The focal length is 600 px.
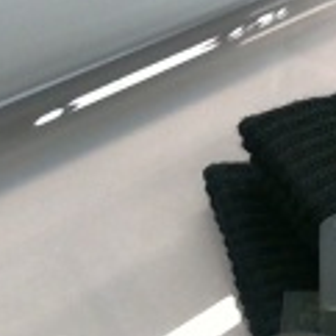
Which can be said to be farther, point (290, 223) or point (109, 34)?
point (109, 34)

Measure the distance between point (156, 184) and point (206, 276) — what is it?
28 mm

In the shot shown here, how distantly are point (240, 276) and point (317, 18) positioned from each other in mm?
100

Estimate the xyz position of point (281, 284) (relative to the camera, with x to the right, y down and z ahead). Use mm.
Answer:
(22, 23, 118)

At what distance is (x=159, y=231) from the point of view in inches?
5.87

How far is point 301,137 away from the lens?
115 millimetres

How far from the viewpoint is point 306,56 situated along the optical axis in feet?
0.589

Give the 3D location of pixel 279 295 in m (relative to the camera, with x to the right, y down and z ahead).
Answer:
(0.022, 0.025, 0.118)

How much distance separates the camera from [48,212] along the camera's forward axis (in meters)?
0.153

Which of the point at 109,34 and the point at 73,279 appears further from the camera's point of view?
the point at 109,34

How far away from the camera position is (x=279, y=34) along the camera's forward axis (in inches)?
7.25

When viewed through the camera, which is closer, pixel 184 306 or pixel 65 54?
pixel 184 306

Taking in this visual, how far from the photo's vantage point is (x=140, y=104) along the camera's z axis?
0.559 ft

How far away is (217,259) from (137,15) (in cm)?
6.8

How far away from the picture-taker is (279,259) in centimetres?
12.1

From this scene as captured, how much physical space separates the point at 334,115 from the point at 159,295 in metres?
0.057

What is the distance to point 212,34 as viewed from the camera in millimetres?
182
